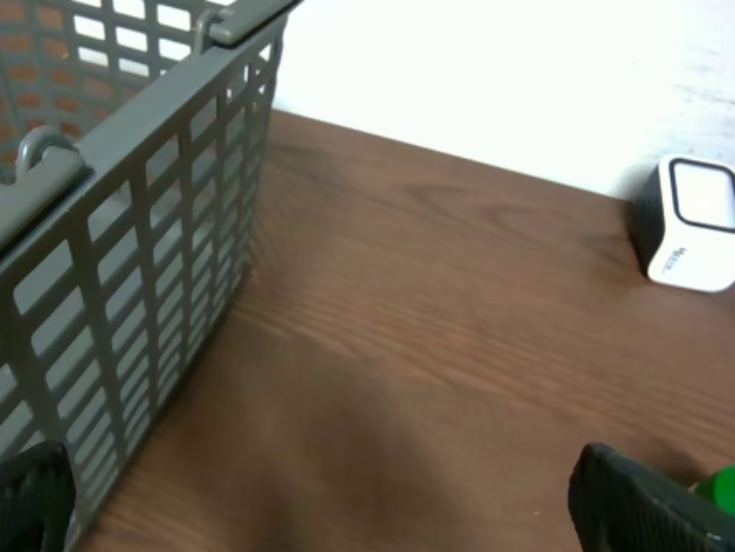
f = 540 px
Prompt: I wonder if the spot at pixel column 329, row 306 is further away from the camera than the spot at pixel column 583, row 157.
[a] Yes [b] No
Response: [b]

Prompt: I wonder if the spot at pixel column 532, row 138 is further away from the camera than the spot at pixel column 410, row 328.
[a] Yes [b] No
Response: [a]

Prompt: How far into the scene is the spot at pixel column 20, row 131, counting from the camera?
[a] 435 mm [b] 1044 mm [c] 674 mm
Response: [a]

